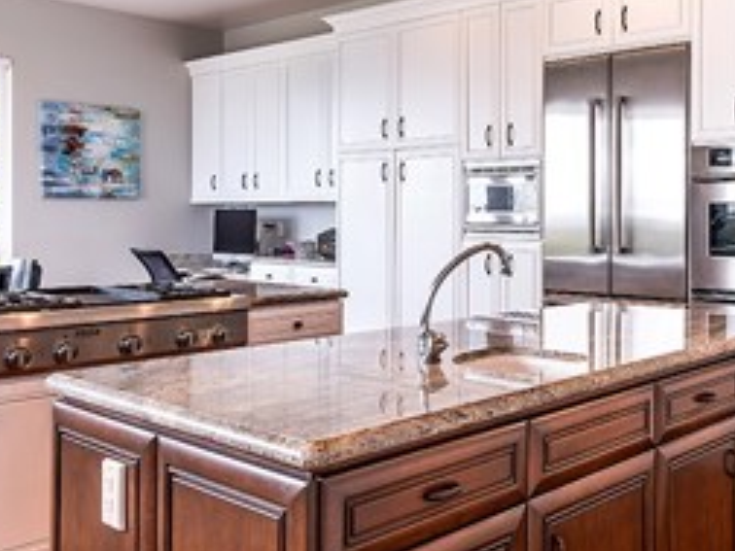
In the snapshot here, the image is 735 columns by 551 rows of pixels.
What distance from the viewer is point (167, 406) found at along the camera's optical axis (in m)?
1.66

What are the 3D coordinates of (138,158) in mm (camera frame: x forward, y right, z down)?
(7642, -1786, -980)

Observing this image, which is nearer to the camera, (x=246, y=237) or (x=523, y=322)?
(x=523, y=322)

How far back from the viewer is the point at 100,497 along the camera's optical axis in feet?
6.15

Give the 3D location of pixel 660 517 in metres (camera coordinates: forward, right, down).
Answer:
(1.98, 0.69, 0.57)

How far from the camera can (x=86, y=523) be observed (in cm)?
193

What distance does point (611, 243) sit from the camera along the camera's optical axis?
4.25 meters

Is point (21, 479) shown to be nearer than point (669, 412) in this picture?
No

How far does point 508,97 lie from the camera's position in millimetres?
4817

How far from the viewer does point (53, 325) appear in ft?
10.5

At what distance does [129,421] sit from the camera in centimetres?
178

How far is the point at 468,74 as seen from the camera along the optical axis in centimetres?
508

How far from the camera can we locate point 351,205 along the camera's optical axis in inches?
238

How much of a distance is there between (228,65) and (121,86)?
867 mm

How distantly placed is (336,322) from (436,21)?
219cm

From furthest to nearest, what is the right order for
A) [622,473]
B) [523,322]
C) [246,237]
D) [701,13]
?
[246,237], [701,13], [523,322], [622,473]

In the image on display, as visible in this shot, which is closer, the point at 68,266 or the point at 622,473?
the point at 622,473

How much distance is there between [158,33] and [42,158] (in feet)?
4.84

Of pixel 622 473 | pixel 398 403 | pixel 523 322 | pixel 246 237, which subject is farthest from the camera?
pixel 246 237

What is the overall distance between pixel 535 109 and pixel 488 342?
8.76 ft

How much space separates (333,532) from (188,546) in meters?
0.37

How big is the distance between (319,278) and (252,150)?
4.39 ft

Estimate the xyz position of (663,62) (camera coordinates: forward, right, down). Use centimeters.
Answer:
(399, 145, -105)
